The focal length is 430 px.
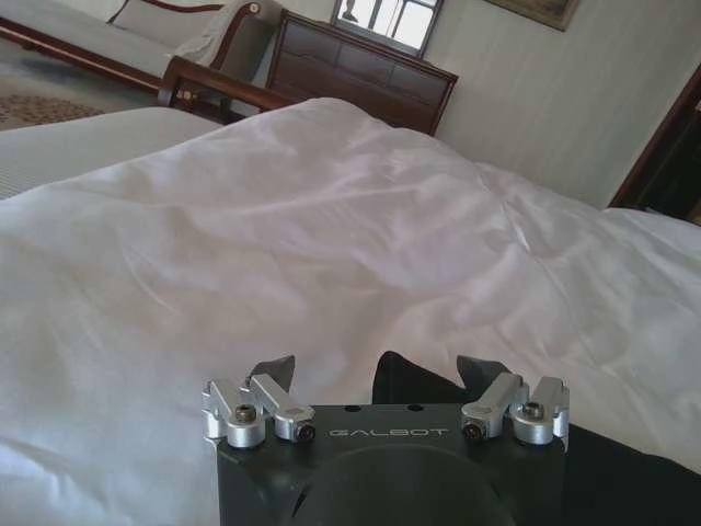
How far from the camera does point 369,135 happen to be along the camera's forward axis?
1.05 m

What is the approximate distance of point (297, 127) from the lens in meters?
0.77

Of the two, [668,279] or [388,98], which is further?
[388,98]

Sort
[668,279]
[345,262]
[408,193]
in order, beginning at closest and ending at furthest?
[345,262], [408,193], [668,279]

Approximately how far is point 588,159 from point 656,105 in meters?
0.55

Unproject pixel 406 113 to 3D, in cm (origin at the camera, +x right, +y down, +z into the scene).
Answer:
(35.4, -101.4, 281.1)

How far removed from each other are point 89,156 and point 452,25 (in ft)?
9.51

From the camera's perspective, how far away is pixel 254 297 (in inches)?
10.42

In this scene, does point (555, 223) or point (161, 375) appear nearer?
point (161, 375)

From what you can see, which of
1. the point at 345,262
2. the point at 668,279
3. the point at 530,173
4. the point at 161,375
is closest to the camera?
the point at 161,375

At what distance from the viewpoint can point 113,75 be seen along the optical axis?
264.1 centimetres

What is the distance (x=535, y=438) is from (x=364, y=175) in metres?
0.59

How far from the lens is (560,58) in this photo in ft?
9.95

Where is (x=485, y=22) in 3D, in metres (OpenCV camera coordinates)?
(0.925, -1.713, 2.980)

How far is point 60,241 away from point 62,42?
312.1 centimetres

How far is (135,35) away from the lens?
2.92m

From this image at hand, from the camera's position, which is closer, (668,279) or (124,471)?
(124,471)

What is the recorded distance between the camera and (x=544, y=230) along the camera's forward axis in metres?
0.81

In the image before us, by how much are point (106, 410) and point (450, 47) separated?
341.9 centimetres

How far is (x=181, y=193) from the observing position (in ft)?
1.18

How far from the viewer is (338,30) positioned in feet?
8.72

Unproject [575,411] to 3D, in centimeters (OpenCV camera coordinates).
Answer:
(15.5, 9.9, 29.8)

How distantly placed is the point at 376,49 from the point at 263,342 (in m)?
2.82
